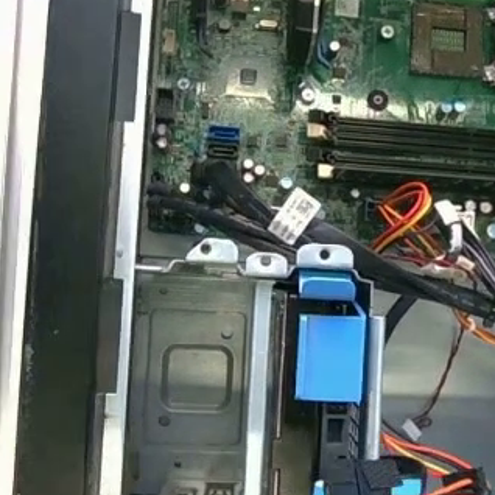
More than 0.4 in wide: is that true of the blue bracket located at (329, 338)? yes
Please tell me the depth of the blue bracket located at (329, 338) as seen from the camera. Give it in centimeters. 19.0
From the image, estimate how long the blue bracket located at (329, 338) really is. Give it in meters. 0.040
